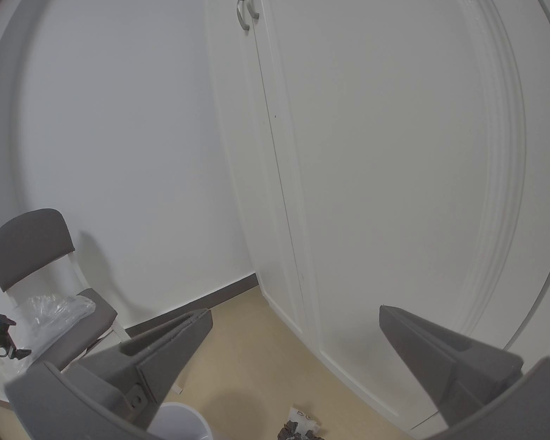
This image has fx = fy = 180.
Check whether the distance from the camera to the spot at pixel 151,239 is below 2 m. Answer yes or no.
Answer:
Yes
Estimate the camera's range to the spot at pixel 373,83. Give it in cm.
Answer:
Maybe 14.1 cm.
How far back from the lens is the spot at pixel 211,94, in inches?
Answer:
Roughly 29.1 in.
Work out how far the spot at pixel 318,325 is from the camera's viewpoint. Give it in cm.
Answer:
Roughly 43.2 cm from the viewpoint.
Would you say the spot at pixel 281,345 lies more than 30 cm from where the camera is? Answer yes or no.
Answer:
Yes
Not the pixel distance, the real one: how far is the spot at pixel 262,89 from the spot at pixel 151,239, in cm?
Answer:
Around 79.6 cm.
